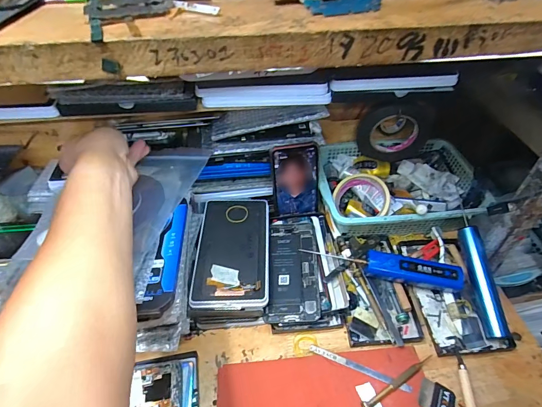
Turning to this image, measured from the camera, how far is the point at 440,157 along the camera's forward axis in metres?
0.627

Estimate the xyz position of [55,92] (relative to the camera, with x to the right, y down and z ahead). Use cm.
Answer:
(-26.9, -13.9, 44.1)

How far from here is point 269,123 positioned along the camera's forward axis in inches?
19.18

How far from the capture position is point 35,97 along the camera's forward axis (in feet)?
1.489

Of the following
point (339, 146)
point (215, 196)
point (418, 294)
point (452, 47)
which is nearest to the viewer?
point (452, 47)

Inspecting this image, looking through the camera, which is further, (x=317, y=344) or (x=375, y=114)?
(x=375, y=114)

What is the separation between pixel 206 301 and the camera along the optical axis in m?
0.438

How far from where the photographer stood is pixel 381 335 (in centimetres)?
44.7

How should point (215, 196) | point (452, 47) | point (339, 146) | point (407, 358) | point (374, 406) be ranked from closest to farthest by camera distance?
point (452, 47) < point (374, 406) < point (407, 358) < point (215, 196) < point (339, 146)

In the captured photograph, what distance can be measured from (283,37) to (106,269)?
0.215m

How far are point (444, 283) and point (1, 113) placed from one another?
0.634 m

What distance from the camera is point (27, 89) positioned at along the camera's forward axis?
0.450 meters

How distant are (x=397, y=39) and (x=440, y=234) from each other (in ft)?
1.474

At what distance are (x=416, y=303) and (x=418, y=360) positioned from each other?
76mm

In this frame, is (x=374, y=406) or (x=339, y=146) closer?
(x=374, y=406)

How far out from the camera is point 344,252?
523 mm

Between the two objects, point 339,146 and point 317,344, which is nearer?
point 317,344

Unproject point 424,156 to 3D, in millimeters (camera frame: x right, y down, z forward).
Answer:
(295, -91, 643)

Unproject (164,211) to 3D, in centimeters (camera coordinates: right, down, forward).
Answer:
(-13.3, 1.0, 43.6)

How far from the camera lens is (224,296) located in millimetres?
441

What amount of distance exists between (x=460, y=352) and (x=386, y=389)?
0.362 feet

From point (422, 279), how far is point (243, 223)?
0.889ft

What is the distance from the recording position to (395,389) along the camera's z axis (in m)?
0.400
